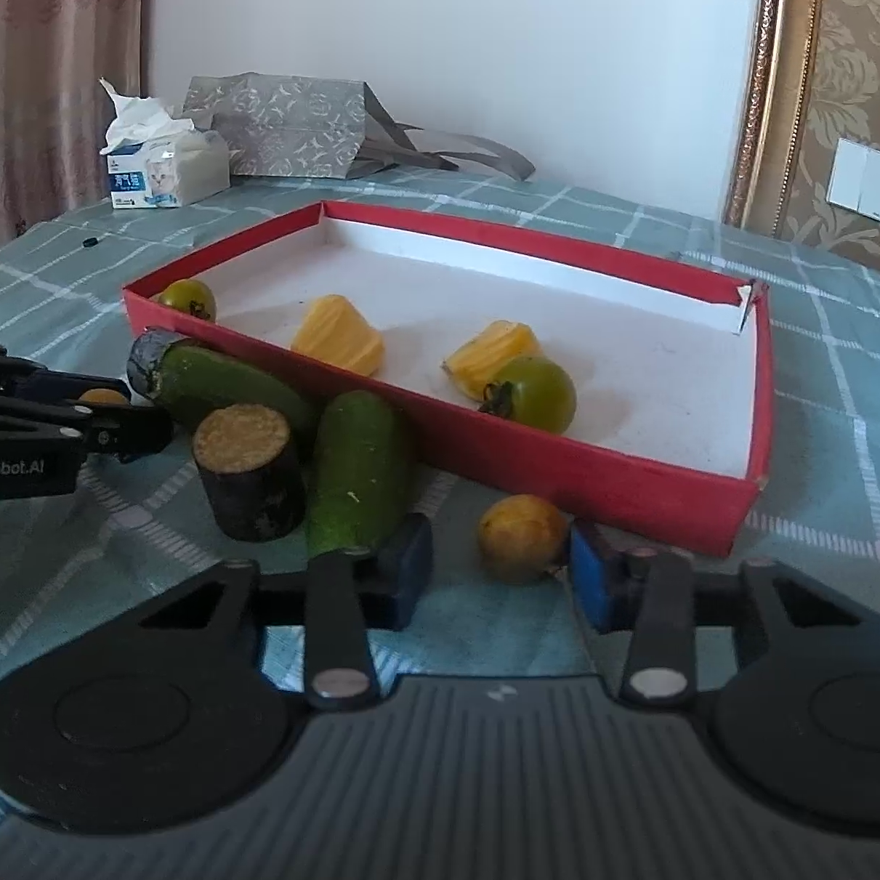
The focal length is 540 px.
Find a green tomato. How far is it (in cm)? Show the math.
Location: (534, 392)
Endpoints: (494, 379), (576, 402)
Size in pixels = √((576 − 494)² + (402 − 379)²) = 85 px
Real size ≈ 3.2 cm
Depth = focal length × real size / size in pixels = 540 × 3.2 / 85 = 20.3 cm
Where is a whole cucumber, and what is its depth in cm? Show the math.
Location: (364, 448)
Endpoints: (313, 470), (413, 484)
Size in pixels = √((413 − 313)² + (484 − 470)²) = 101 px
Real size ≈ 3.1 cm
Depth = focal length × real size / size in pixels = 540 × 3.1 / 101 = 16.6 cm
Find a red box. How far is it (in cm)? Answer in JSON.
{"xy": [687, 507], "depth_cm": 16.3}
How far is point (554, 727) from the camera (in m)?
0.050
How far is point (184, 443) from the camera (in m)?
0.197
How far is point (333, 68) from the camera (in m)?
0.791
